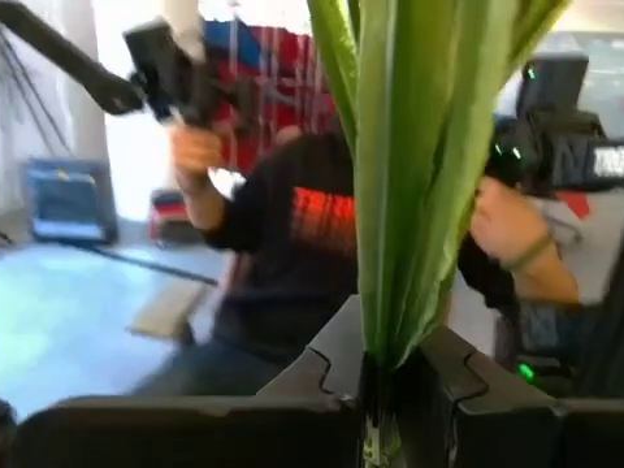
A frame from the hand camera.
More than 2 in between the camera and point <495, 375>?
yep
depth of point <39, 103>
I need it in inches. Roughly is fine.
Depth: 121 in.
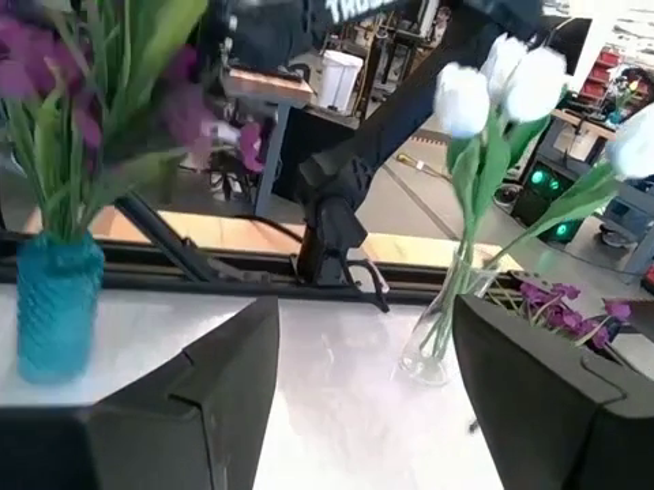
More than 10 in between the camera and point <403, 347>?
yep
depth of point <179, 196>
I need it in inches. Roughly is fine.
Depth: 88 in.
